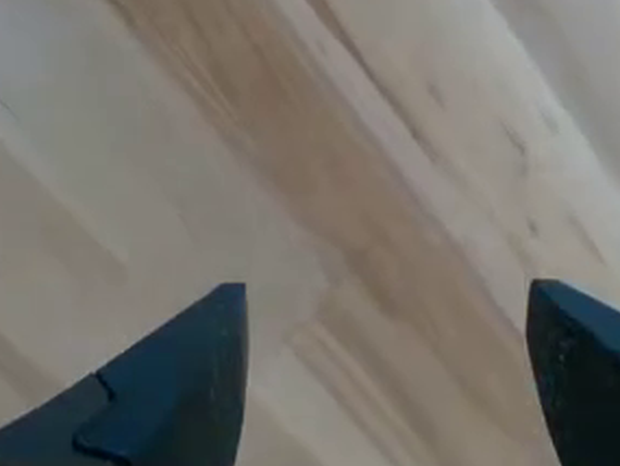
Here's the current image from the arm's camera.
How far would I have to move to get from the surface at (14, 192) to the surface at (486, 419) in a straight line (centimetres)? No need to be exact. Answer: 17 centimetres
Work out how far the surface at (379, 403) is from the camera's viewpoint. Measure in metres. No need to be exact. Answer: 0.23 metres
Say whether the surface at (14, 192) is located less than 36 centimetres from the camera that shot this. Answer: yep
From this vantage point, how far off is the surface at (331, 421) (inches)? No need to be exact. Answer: 9 inches
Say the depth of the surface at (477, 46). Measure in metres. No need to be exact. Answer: 0.22 metres
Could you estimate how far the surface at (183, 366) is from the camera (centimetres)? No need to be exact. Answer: 8 centimetres
